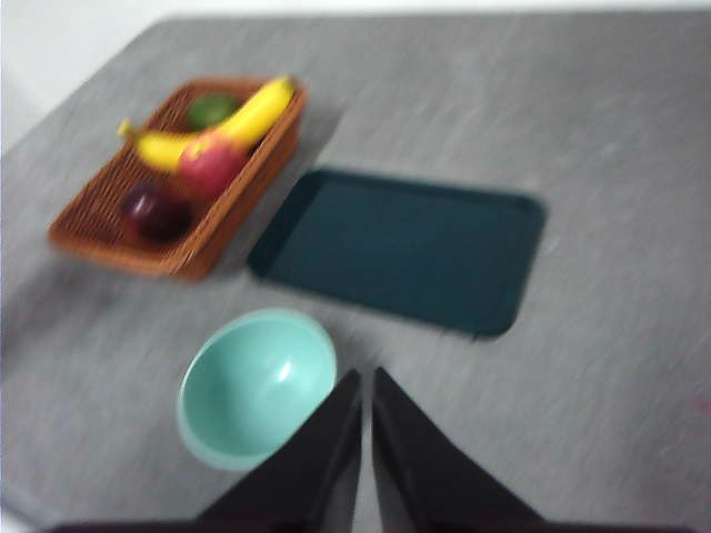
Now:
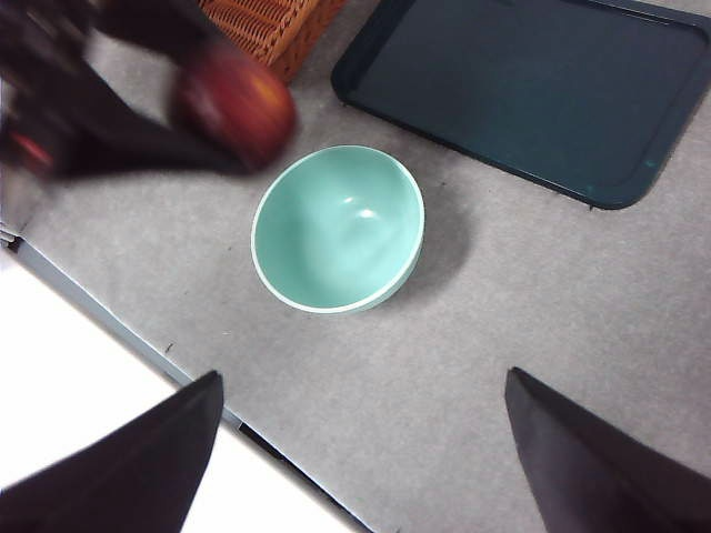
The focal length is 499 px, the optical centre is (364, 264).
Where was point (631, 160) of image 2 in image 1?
[496, 298]
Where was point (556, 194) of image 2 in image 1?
[445, 332]
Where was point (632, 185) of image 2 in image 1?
[501, 318]
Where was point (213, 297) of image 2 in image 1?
[141, 474]
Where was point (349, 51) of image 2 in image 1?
[263, 239]
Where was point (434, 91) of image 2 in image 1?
[336, 262]
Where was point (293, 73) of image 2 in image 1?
[213, 264]
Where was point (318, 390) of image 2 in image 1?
out of view
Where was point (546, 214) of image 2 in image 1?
[439, 350]
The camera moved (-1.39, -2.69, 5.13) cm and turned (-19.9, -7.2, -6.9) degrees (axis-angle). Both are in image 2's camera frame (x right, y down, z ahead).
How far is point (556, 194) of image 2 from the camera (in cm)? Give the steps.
Same point in image 1: (445, 332)
Lens distortion: small
Corrected for the turn = (445, 332) rotated by (19.9, 7.2, 6.9) degrees = (514, 170)
Parallax in x = 514 - 556 = -42 px
Pixels from centre = 514 - 364 = 150 px
Depth = (focal length · move right - pixels from centre · move ahead) / parallax = (499 · (-1.39) - 150 · 5.13) / (-42) = (-693.61 - 769.5) / (-42) = -1463.11 / (-42) = 34.8 cm
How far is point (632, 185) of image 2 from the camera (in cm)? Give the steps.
Same point in image 1: (501, 318)
Lens distortion: small
Corrected for the turn = (501, 318) rotated by (19.9, 7.2, 6.9) degrees = (578, 162)
Parallax in x = 578 - 632 = -54 px
Pixels from centre = 578 - 364 = 214 px
Depth = (focal length · move right - pixels from centre · move ahead) / parallax = (499 · (-1.39) - 214 · 5.13) / (-54) = (-693.61 - 1097.82) / (-54) = -1791.43 / (-54) = 33.2 cm
